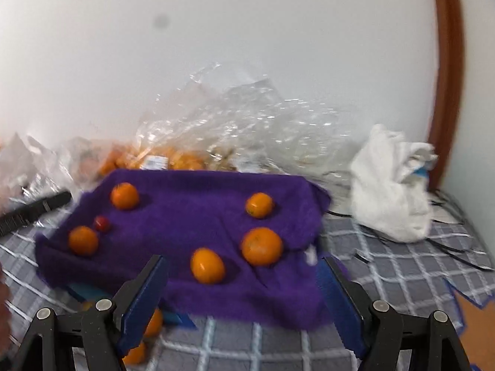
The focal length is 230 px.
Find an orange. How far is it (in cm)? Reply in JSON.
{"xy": [207, 266], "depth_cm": 20.8}
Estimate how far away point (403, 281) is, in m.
0.204
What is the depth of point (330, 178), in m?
0.383
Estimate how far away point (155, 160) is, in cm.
40.7
